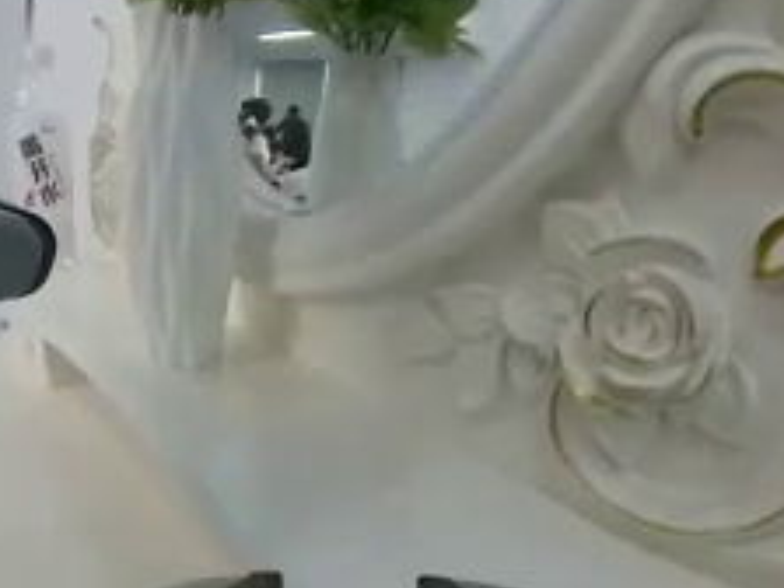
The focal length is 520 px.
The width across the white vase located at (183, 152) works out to 64 mm.
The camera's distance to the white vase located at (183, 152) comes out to 275 mm.
